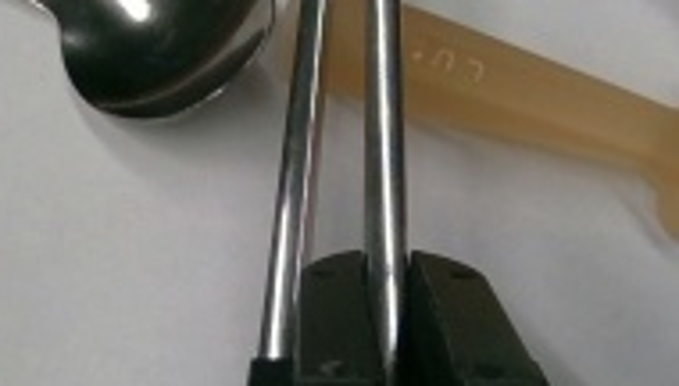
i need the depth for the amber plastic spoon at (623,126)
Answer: 13.3cm.
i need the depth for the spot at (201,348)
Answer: 12.5cm.
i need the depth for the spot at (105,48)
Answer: 13.9cm.
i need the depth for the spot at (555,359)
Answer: 12.3cm.
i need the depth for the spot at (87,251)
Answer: 13.4cm.
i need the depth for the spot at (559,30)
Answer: 15.4cm.
